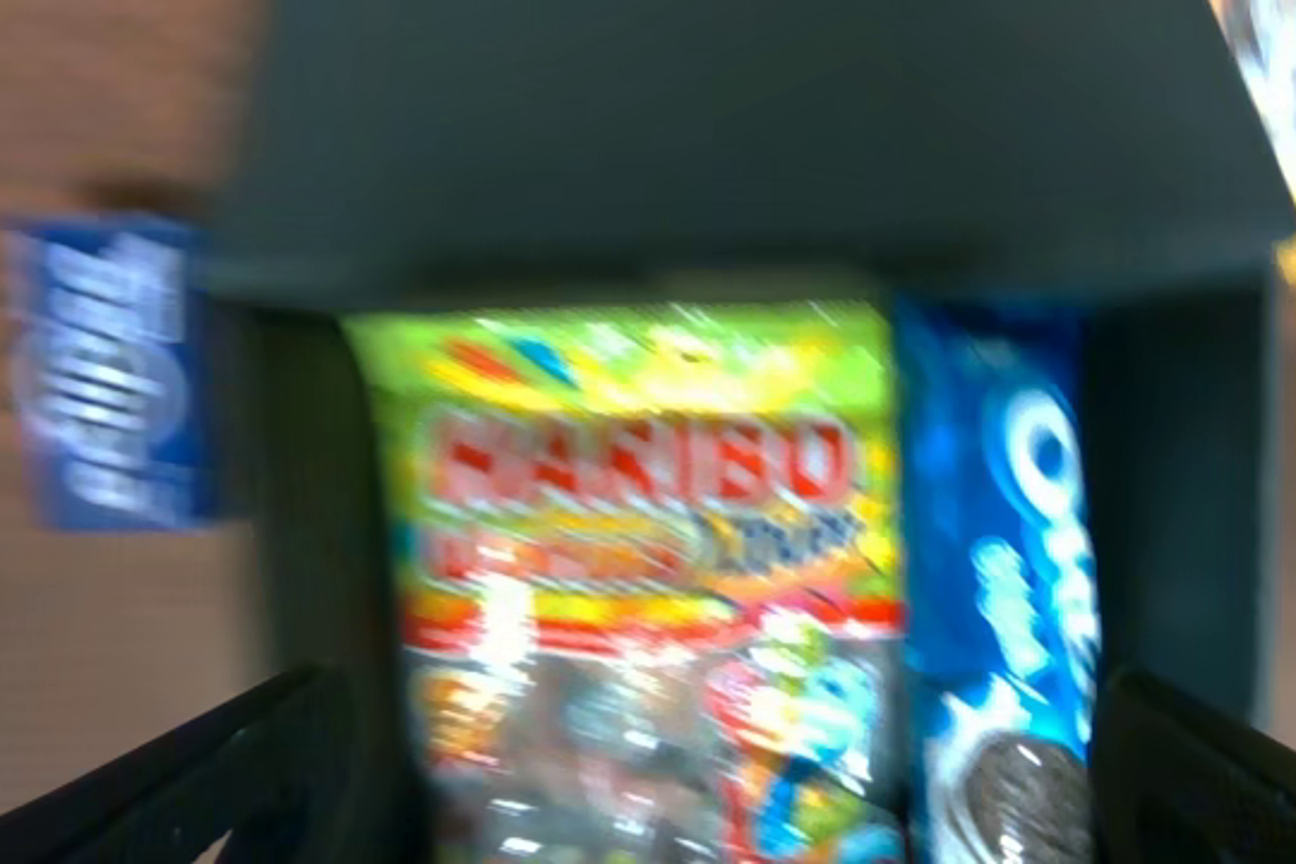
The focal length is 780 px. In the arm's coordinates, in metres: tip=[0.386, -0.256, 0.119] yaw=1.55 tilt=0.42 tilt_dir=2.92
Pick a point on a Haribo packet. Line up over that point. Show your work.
Haribo packet: at (632, 553)
Where the gripper would land: (678, 547)
Offset right in the picture ~ -0.012 m
Offset up in the picture ~ -0.001 m
Picture right, in the arm's axes = (cos(yaw), sin(yaw)) = (cos(1.55), sin(1.55)) = (0.021, 1.000)
Picture up, in the arm's axes = (-sin(yaw), cos(yaw)) = (-1.000, 0.021)
Move = offset right * picture right + offset up * picture up = -0.012 * (0.021, 1.000) + (-0.001) * (-1.000, 0.021) = (0.001, -0.012) m
Target = tip + move = (0.386, -0.256) + (0.001, -0.012) = (0.387, -0.268) m
Distance to move = sqrt(0.001**2 + (-0.012)**2) = 0.012 m
Already lined up (within 0.02 m)? 0.012 < 0.02, so yes
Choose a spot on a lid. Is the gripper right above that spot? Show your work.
Lid: at (762, 121)
Where the gripper would land: (678, 547)
Offset right in the picture ~ 0.012 m
Offset up in the picture ~ 0.088 m
Picture right, in the arm's axes = (cos(yaw), sin(yaw)) = (cos(1.55), sin(1.55)) = (0.021, 1.000)
Picture up, in the arm's axes = (-sin(yaw), cos(yaw)) = (-1.000, 0.021)
Move = offset right * picture right + offset up * picture up = 0.012 * (0.021, 1.000) + 0.088 * (-1.000, 0.021) = (-0.088, 0.014) m
Target = tip + move = (0.386, -0.256) + (-0.088, 0.014) = (0.298, -0.242) m
Distance to move = sqrt((-0.088)**2 + 0.014**2) = 0.089 m
Lined up (within 0.02 m)? 0.089 >= 0.02, so no
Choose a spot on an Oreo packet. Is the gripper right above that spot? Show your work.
Oreo packet: at (1002, 577)
Where the gripper would land: (678, 547)
Offset right in the picture ~ 0.075 m
Offset up in the picture ~ -0.002 m
Picture right, in the arm's axes = (cos(yaw), sin(yaw)) = (cos(1.55), sin(1.55)) = (0.021, 1.000)
Picture up, in the arm's axes = (-sin(yaw), cos(yaw)) = (-1.000, 0.021)
Move = offset right * picture right + offset up * picture up = 0.075 * (0.021, 1.000) + (-0.002) * (-1.000, 0.021) = (0.004, 0.075) m
Target = tip + move = (0.386, -0.256) + (0.004, 0.075) = (0.390, -0.181) m
Distance to move = sqrt(0.004**2 + 0.075**2) = 0.075 m
Lined up (within 0.02 m)? 0.075 >= 0.02, so no
